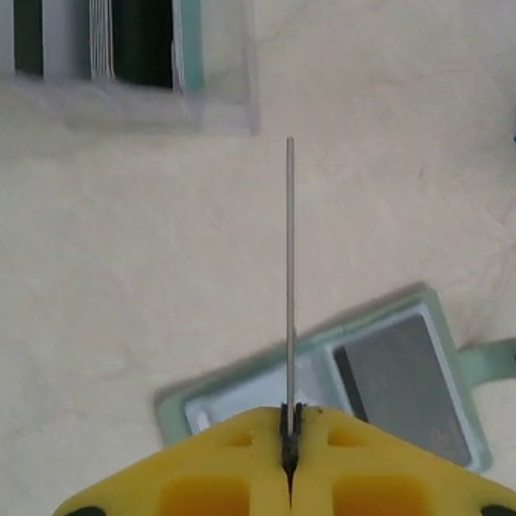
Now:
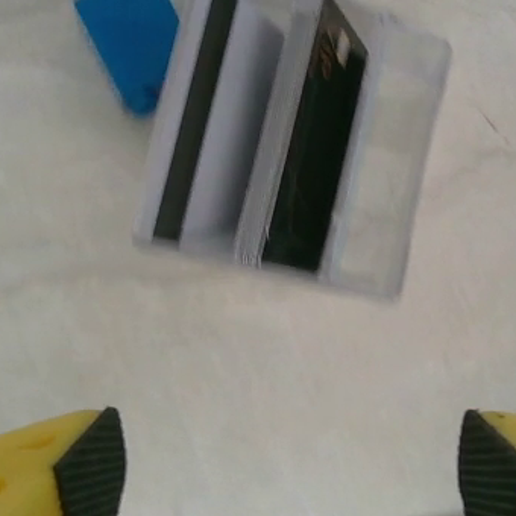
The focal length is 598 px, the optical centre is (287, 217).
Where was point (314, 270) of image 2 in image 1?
[170, 88]
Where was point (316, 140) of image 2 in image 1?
out of view
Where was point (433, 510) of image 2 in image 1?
[351, 300]
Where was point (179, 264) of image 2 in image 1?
[68, 135]
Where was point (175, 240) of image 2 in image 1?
[39, 75]
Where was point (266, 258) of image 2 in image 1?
[120, 76]
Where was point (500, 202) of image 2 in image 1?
[332, 33]
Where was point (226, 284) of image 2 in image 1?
[113, 146]
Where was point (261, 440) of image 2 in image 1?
[182, 271]
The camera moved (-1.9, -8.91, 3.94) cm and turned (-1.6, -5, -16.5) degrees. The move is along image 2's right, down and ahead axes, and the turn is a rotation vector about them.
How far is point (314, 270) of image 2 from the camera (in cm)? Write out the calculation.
Same point in image 1: (170, 88)
Lens distortion: small
With the camera's turn undone = (170, 88) rotated by (1.6, 5, 16.5) degrees = (266, 52)
Shift in y = 52 − 270 = -218 px
Pixels from centre = 52 − 217 = -165 px
Depth = (focal length × move down − pixels from centre × move ahead) / shift = (598 × (-8.91) − (-165) × 3.94) / (-218) = (-5328.18 − (-650.1)) / (-218) = -4678.08 / (-218) = 21.5 cm
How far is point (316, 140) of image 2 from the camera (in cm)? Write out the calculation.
Same point in image 1: out of view, so can't triangulate
Depth by eye ≈ 21.0 cm
